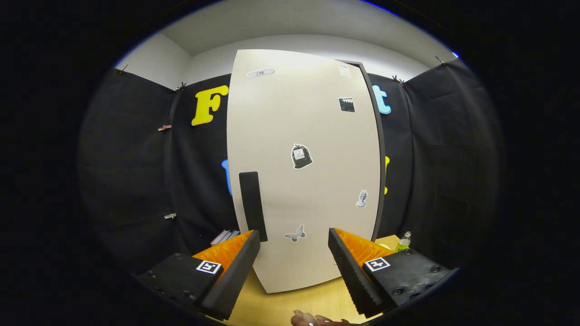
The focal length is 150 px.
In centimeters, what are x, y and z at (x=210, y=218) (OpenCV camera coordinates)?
(-54.5, 37.5, 81.3)

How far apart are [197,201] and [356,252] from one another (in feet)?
3.242

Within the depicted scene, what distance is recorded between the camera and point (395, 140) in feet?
2.758

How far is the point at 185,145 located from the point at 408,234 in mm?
1348

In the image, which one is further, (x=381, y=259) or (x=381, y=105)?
(x=381, y=105)

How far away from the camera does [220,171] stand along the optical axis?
2.634 ft

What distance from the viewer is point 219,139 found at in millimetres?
784

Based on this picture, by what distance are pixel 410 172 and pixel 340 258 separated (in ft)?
3.697

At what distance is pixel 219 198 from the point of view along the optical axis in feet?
2.650

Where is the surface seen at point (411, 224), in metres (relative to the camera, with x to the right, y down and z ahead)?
(0.925, 0.499, 0.807)

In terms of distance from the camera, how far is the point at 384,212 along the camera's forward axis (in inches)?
35.02

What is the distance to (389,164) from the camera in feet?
2.815

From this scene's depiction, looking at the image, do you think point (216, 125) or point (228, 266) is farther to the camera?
point (216, 125)

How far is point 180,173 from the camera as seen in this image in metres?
0.774

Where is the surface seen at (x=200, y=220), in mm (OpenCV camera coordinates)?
(-629, 398, 804)

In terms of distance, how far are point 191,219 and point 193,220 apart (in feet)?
0.049

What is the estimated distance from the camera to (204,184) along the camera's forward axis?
79.3cm

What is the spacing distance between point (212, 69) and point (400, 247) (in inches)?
67.84

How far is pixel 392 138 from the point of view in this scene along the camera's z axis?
0.841 meters

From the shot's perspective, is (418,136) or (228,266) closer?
(228,266)

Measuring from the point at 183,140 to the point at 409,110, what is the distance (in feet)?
5.390
